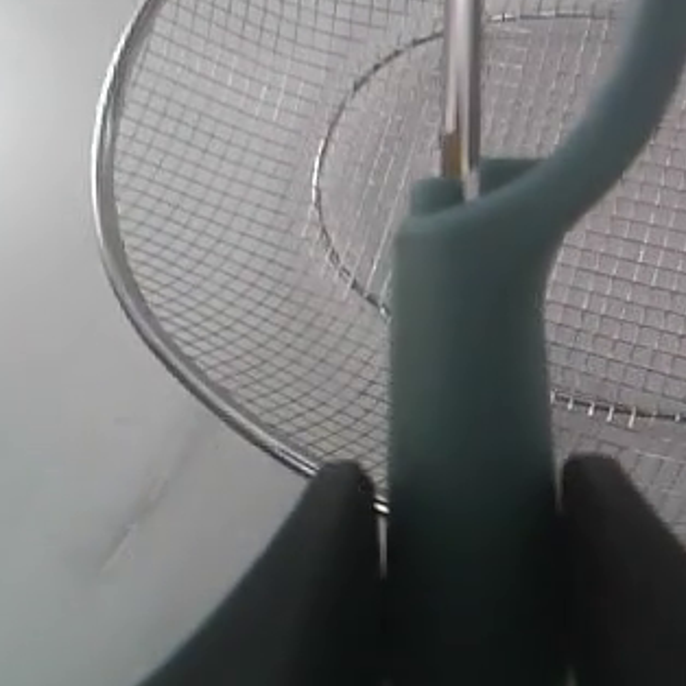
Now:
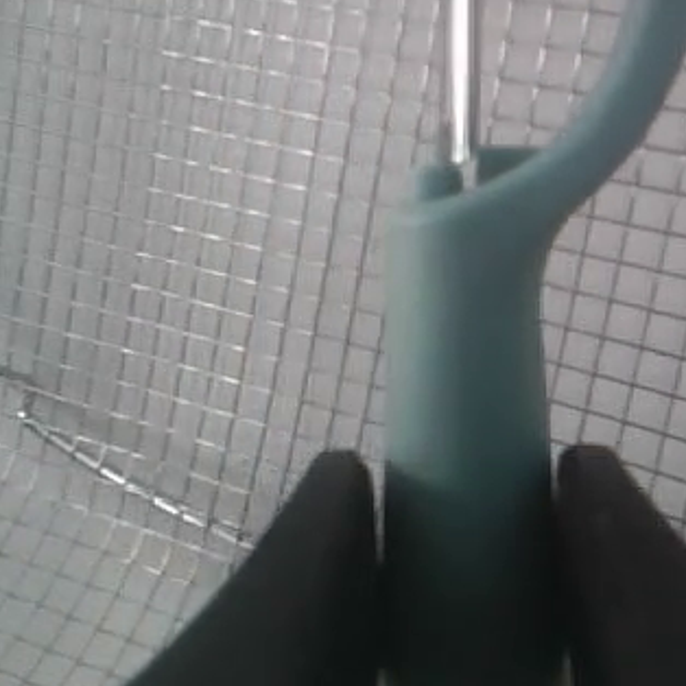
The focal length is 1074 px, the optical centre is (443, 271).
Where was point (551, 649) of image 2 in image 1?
on the gripper
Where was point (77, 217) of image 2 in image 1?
hidden
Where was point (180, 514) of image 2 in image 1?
hidden
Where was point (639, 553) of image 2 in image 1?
on the gripper
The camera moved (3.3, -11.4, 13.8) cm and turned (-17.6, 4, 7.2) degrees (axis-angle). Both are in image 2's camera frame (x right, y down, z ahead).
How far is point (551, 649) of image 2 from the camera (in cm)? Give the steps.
In image 1: it moves with the camera, so can't triangulate
Estimated depth ≈ 10.0 cm
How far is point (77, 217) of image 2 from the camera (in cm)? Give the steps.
In image 1: hidden, so can't triangulate
Estimated depth ≈ 20.9 cm
